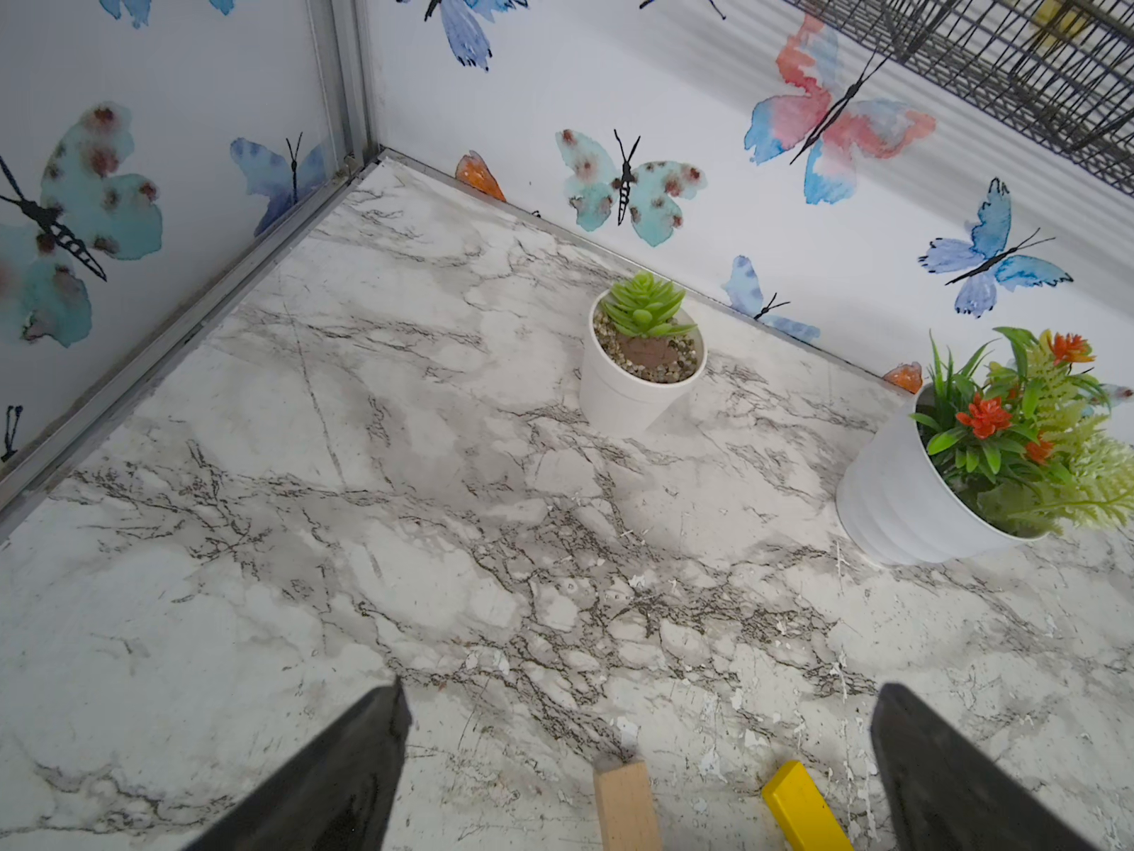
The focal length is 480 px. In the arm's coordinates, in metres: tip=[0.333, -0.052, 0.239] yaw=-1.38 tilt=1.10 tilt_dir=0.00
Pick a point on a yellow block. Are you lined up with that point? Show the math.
Yellow block: at (790, 793)
Going straight down, the gripper lands at: (493, 754)
Error right in the image ≈ 0.183 m
Error up in the image ≈ -0.019 m
Image right, in the arm's axes = (cos(yaw), sin(yaw)) = (cos(-1.38), sin(-1.38)) = (0.190, -0.982)
Image up, in the arm's axes = (-sin(yaw), cos(yaw)) = (0.982, 0.190)
Move = error right × image right + error up × image up = 0.183 × (0.190, -0.982) + (-0.019) × (0.982, 0.190) = (0.016, -0.183) m
Goal = tip + move = (0.333, -0.052) + (0.016, -0.183) = (0.349, -0.235) m
Length of the move = √(0.016² + (-0.183)²) = 0.184 m
Lined up (within 0.02 m)? 0.184 ≥ 0.02, so no
